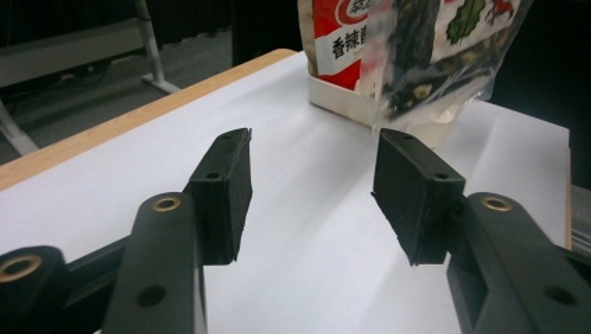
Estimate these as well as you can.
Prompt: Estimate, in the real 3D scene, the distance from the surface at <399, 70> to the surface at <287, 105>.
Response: ~26.4 centimetres

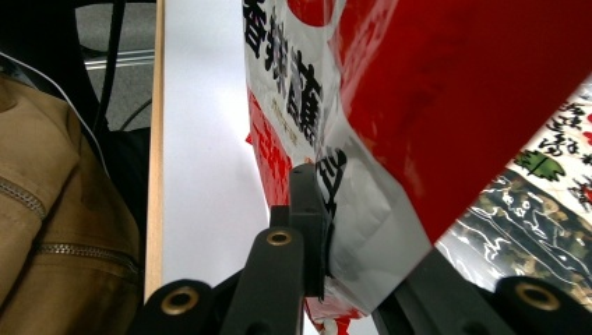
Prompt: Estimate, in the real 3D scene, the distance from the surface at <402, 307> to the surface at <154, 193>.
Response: ~21.3 centimetres

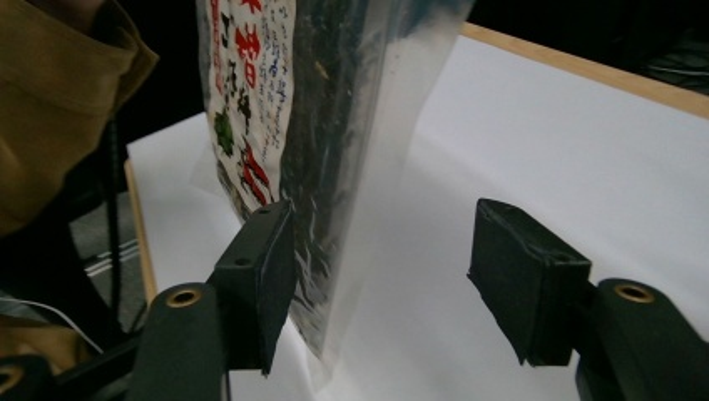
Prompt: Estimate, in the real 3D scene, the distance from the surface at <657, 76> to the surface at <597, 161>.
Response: ~168.2 centimetres

